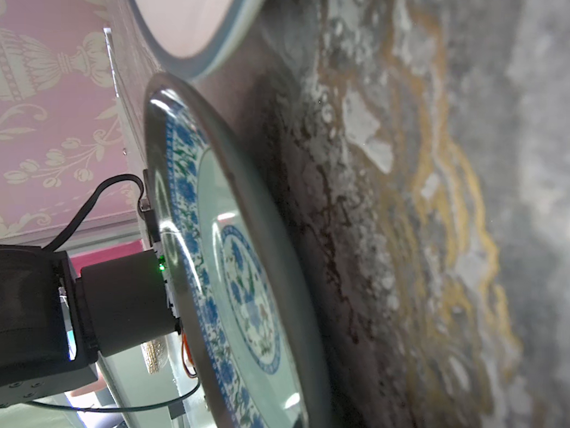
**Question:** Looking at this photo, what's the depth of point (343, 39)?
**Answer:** About 6.5 cm

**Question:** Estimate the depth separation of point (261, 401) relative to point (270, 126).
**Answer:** About 4.2 cm

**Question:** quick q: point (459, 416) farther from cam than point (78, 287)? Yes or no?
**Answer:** No

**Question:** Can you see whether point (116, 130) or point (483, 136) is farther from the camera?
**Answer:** Point (116, 130)

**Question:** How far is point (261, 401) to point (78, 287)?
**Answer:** About 17.6 cm

